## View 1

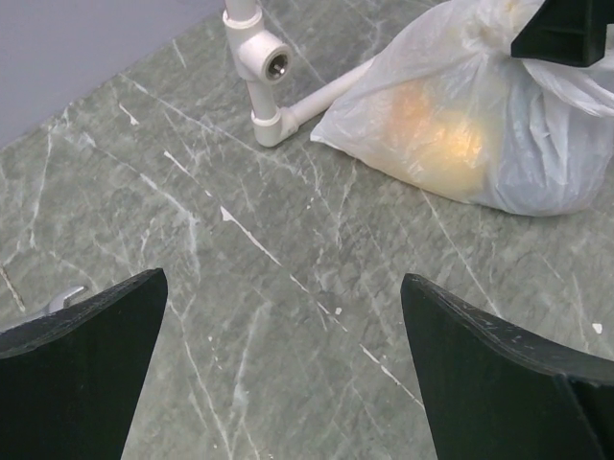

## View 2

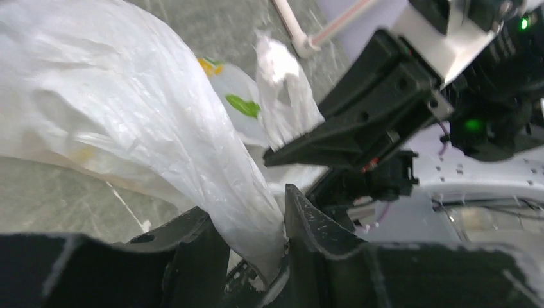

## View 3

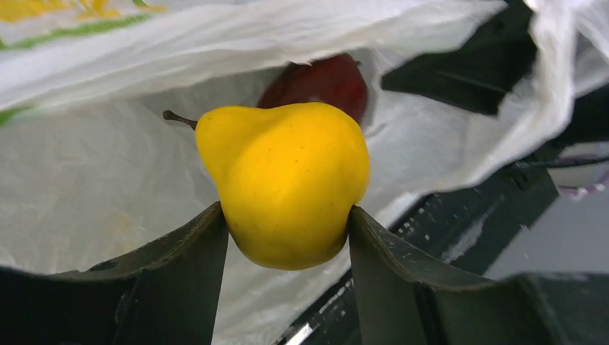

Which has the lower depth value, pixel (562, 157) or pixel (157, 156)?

Pixel (157, 156).

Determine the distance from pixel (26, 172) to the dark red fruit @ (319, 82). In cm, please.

22.2 centimetres.

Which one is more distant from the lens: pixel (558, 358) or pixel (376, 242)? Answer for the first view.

Pixel (376, 242).

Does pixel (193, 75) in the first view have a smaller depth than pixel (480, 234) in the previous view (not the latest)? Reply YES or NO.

YES.

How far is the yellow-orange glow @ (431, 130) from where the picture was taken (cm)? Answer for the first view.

42.2 centimetres.

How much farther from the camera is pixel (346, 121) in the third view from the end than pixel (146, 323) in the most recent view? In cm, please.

36.8 centimetres.

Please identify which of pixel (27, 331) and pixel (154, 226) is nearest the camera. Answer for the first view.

Pixel (27, 331).

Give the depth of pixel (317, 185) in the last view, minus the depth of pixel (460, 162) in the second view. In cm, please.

-31.4 centimetres.

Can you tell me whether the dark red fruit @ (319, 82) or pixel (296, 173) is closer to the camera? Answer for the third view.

Pixel (296, 173).

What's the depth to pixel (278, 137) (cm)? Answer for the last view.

12.1 centimetres.

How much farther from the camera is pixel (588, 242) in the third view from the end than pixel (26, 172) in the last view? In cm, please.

20.9 centimetres.

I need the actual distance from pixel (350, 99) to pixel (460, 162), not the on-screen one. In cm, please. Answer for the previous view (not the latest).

33.4 centimetres.

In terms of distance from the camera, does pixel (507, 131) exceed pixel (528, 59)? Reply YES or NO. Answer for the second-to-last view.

YES.

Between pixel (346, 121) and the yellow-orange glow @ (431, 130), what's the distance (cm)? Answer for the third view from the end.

8.6 centimetres.

